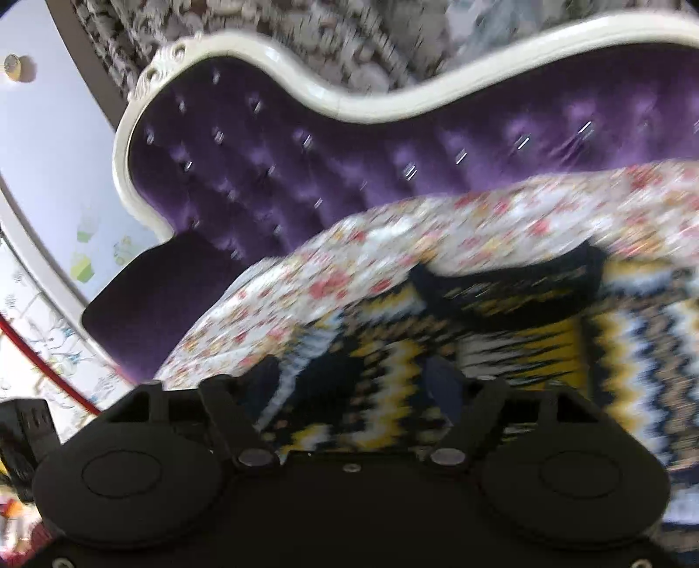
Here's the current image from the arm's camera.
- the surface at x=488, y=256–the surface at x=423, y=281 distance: 3 inches.
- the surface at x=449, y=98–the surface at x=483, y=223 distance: 8 inches.
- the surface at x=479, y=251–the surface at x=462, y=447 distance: 11 inches.
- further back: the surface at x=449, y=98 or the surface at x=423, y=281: The surface at x=449, y=98.
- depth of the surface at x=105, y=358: 20 inches.
